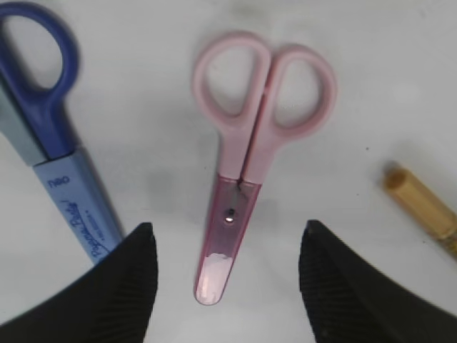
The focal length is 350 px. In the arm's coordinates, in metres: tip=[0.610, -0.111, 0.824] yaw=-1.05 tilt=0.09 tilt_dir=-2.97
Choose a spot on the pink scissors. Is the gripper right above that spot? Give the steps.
Pink scissors: at (246, 143)
Going straight down, the gripper lands at: (227, 192)
Gap right in the picture ≈ 0.007 m
Gap up in the picture ≈ 0.021 m
Picture right, in the arm's axes = (cos(yaw), sin(yaw)) = (cos(-1.05), sin(-1.05)) = (0.498, -0.867)
Picture up, in the arm's axes = (-sin(yaw), cos(yaw)) = (0.867, 0.498)
Move = gap right × picture right + gap up × picture up = 0.007 × (0.498, -0.867) + 0.021 × (0.867, 0.498) = (0.022, 0.004) m
New position = tip + move = (0.610, -0.111) + (0.022, 0.004) = (0.632, -0.107) m
Length of the move = √(0.022² + 0.004²) = 0.022 m
Lined up (within 0.02 m)? 0.022 ≥ 0.02, so no
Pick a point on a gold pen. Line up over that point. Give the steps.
Gold pen: at (421, 207)
Going straight down, the gripper lands at: (227, 192)
Gap right in the picture ≈ 0.077 m
Gap up in the picture ≈ -0.003 m
Picture right, in the arm's axes = (cos(yaw), sin(yaw)) = (cos(-1.05), sin(-1.05)) = (0.498, -0.867)
Picture up, in the arm's axes = (-sin(yaw), cos(yaw)) = (0.867, 0.498)
Move = gap right × picture right + gap up × picture up = 0.077 × (0.498, -0.867) + (-0.003) × (0.867, 0.498) = (0.036, -0.068) m
New position = tip + move = (0.610, -0.111) + (0.036, -0.068) = (0.646, -0.179) m
Length of the move = √(0.036² + (-0.068)²) = 0.077 m
Already lined up (within 0.02 m)? 0.077 ≥ 0.02, so no
